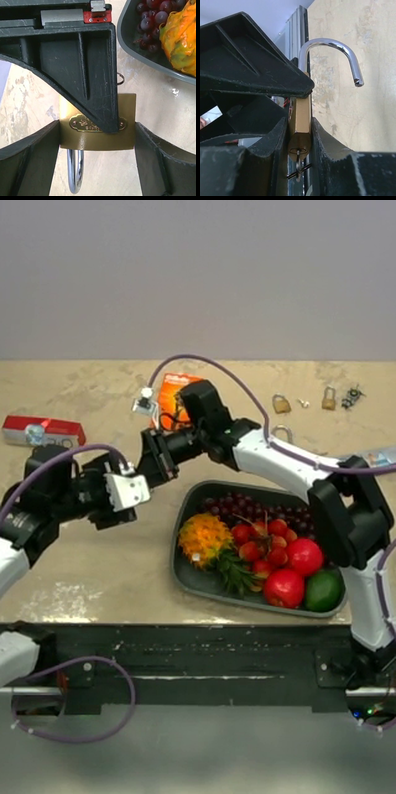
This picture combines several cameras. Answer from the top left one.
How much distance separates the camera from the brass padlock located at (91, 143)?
Looks like 137 millimetres.

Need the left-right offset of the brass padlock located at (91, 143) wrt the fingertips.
Should be 5 millimetres left.

